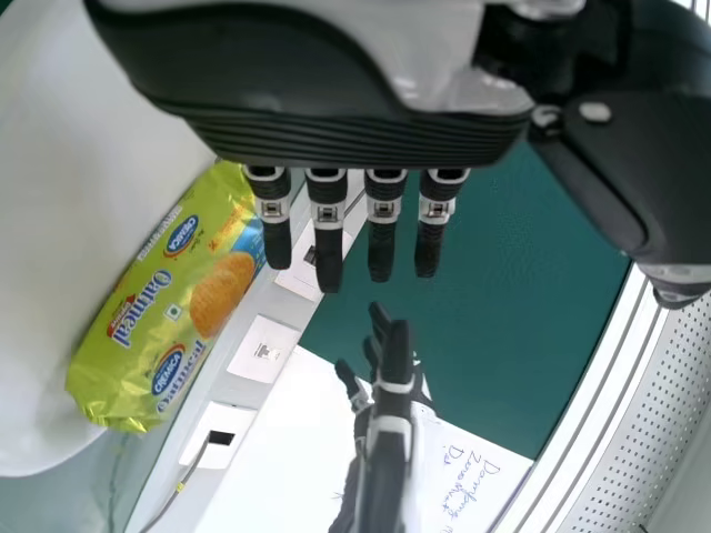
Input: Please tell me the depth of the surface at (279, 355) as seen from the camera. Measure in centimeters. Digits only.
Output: 59.6
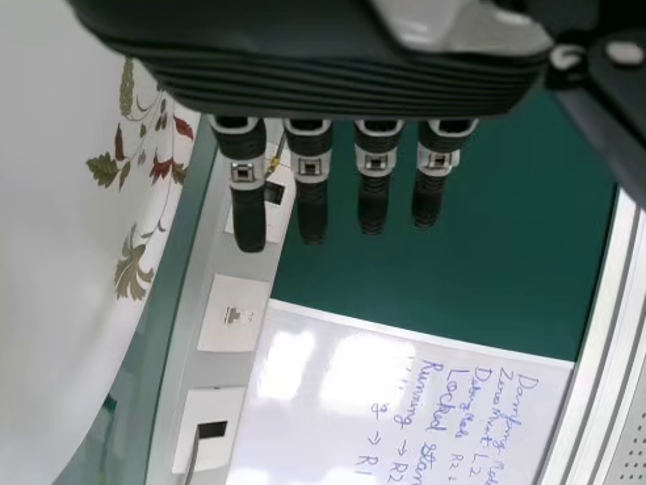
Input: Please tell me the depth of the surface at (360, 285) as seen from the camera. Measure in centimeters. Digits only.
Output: 66.0
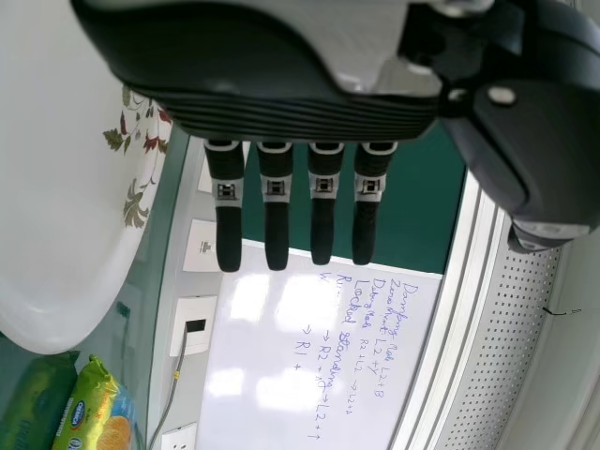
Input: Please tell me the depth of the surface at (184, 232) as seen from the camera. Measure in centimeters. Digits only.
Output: 55.0
